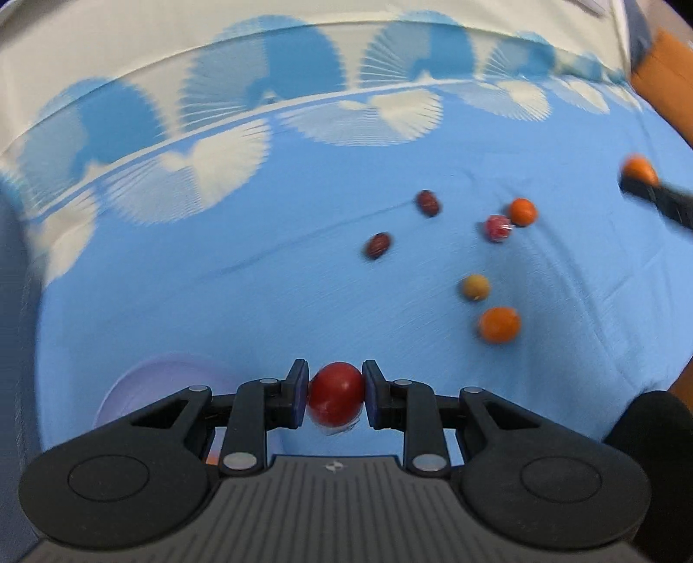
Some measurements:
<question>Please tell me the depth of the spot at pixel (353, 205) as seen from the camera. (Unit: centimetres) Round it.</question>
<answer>Around 37 centimetres</answer>
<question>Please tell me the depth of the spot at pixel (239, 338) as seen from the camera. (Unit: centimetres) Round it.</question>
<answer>Around 30 centimetres</answer>
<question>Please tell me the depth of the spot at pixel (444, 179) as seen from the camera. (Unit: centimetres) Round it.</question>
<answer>Around 39 centimetres</answer>
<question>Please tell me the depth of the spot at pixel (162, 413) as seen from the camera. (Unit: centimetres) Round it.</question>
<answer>Around 8 centimetres</answer>
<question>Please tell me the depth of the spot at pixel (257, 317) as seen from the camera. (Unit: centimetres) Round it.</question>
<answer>Around 31 centimetres</answer>
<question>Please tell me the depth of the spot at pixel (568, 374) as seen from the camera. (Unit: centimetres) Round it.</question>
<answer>Around 25 centimetres</answer>
